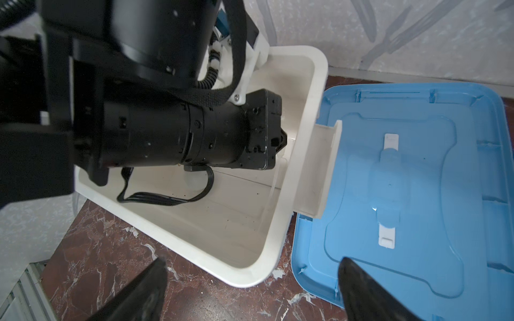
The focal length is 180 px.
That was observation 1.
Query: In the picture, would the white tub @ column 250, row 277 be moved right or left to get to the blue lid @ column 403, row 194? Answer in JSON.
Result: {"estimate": "right"}
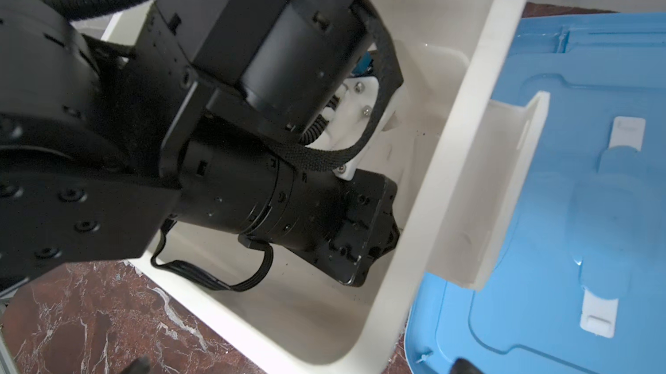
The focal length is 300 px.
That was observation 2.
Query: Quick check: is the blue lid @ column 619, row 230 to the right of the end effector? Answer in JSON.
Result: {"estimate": true}
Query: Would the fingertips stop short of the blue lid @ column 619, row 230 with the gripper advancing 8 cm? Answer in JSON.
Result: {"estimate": true}
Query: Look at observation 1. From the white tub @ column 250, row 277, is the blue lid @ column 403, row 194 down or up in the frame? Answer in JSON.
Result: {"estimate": "up"}
